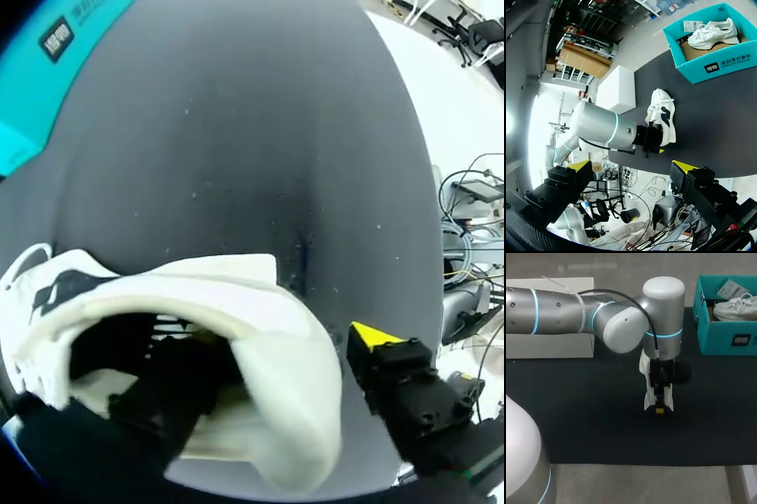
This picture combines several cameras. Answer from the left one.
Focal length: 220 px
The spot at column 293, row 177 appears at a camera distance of 14.7cm.
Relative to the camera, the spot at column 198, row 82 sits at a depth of 14.7cm.
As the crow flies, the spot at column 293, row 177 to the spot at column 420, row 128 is 15.8cm.
